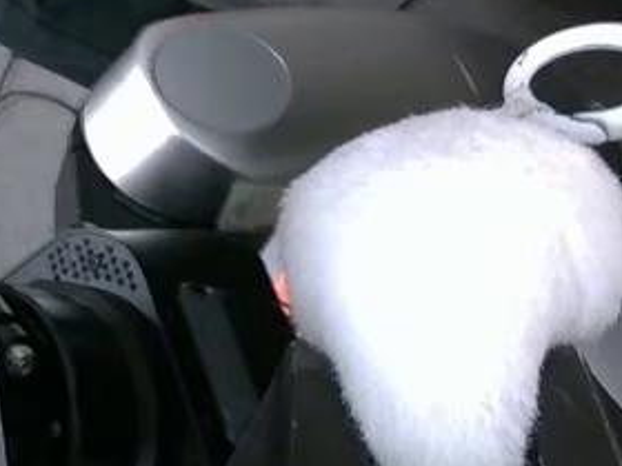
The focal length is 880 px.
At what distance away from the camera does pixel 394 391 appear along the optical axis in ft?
0.23

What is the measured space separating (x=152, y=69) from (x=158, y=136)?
0.90 inches

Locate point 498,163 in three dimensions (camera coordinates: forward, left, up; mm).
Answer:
(78, -17, 6)

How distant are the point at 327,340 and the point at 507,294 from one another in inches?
0.61

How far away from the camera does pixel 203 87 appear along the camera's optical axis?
0.28m

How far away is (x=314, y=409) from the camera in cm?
6.9

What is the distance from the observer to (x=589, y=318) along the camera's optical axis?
7.6cm

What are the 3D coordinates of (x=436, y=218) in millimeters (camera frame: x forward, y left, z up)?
(75, -11, 1)

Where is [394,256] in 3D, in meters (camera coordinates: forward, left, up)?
(0.074, -0.007, -0.002)

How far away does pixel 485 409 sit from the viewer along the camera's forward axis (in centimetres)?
6.8

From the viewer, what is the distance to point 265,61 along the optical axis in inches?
12.12

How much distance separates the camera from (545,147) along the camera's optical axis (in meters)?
0.08

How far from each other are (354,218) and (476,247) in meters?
0.01

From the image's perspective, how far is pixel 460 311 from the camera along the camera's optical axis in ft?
0.23

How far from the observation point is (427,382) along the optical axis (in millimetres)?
69
